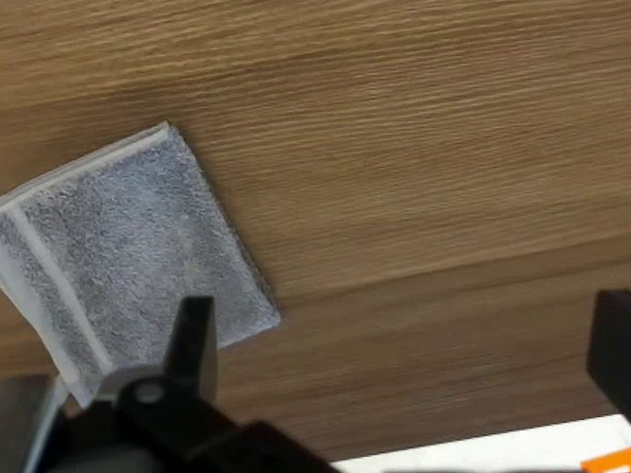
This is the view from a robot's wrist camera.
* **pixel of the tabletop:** column 488, row 137
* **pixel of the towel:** column 119, row 244
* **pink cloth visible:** no
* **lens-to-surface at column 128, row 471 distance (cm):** 11.1
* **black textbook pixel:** not in view
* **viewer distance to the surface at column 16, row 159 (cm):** 47.2
